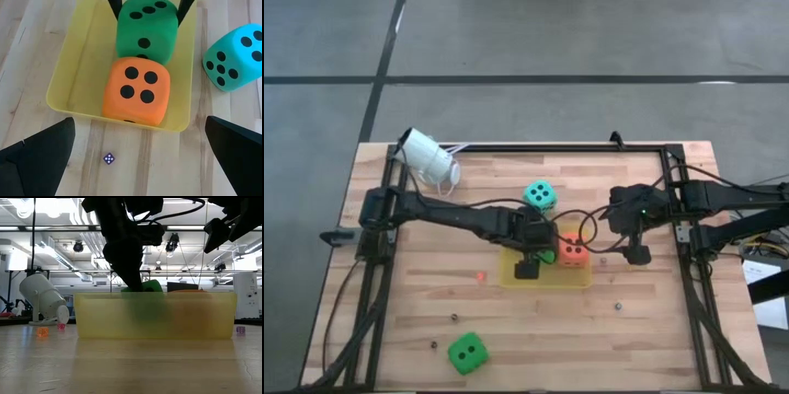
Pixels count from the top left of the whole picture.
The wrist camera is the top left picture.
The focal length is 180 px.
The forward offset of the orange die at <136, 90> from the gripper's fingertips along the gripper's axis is 11.4 cm.
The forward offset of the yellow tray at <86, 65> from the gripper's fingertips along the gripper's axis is 21.6 cm.
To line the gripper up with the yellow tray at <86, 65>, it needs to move 8.2 cm to the left.
